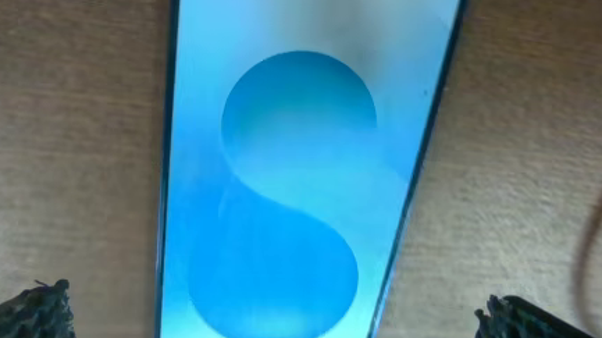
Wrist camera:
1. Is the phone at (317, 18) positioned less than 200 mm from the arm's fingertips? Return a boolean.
True
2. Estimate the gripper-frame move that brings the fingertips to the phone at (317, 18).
Right by 9 mm / up by 52 mm / forward by 52 mm
